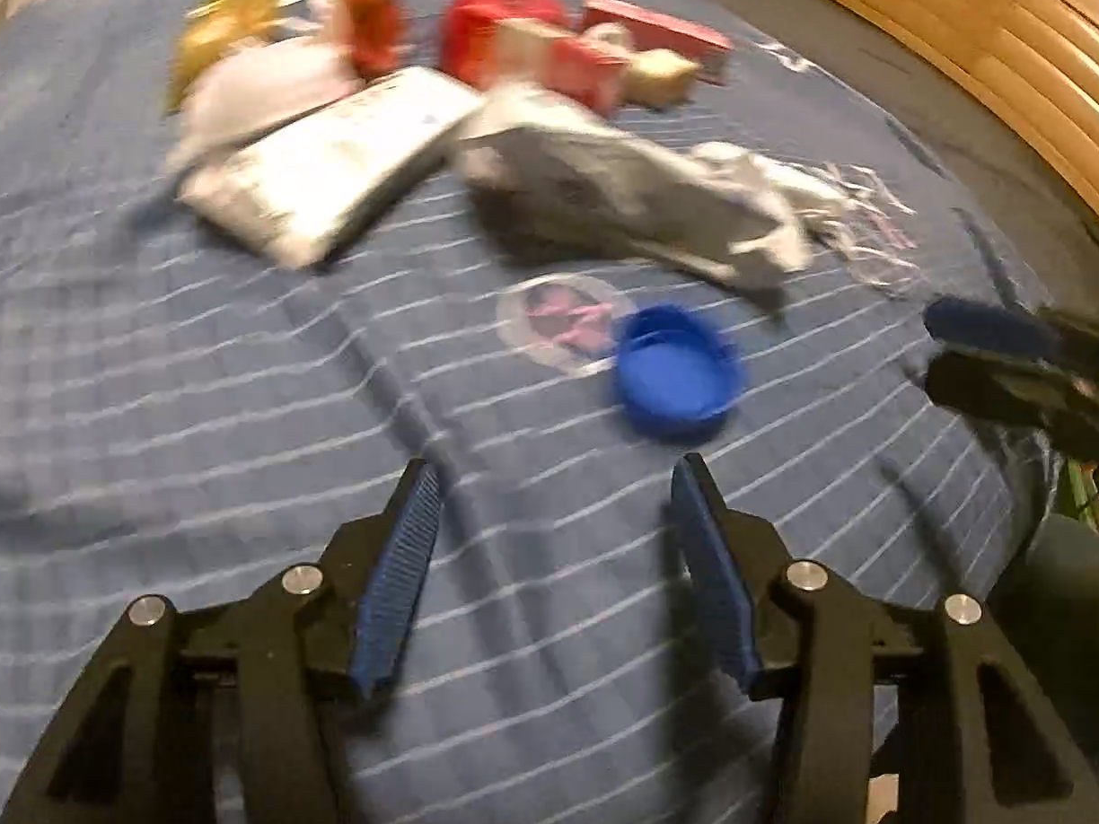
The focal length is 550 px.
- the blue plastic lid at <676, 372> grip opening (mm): 40
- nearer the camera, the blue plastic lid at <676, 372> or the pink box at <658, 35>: blue plastic lid
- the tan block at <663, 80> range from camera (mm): 309
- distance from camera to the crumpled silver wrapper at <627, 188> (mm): 191
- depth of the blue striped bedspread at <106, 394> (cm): 11
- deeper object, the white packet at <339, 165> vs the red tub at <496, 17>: red tub
